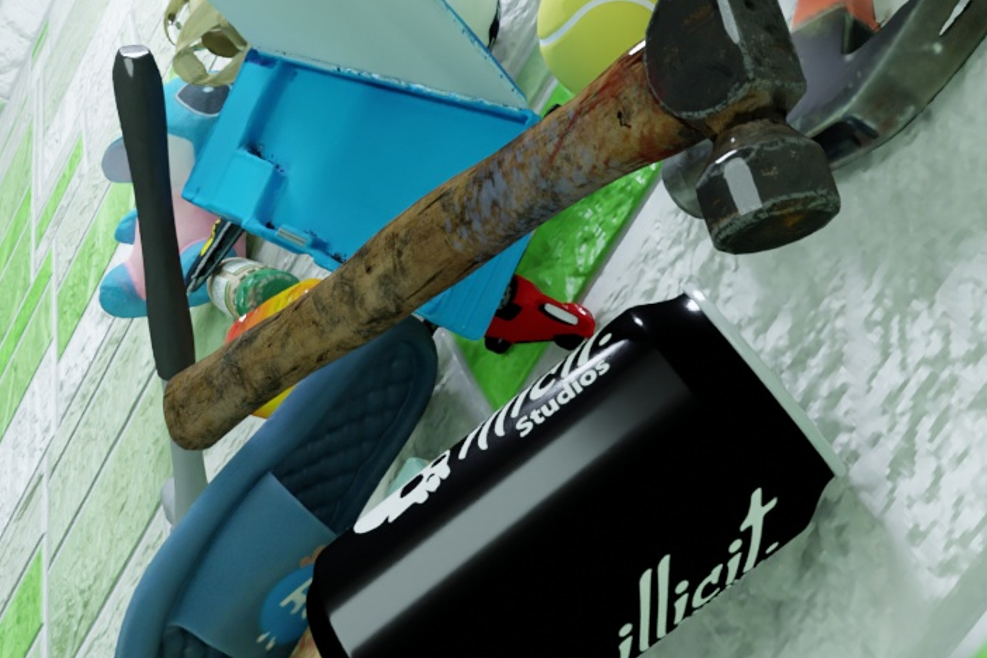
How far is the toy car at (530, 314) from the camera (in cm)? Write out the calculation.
Opposite edges: (506, 288), (594, 332)
Actual size ≈ 4.1 cm
Apparent size = sqrt((594 - 506)^2 + (332 - 288)^2) = 98 px
Focal length ≈ 1290 px
Depth = focal length * actual size / apparent size = 1290 * 4.1 / 98 = 54.0 cm
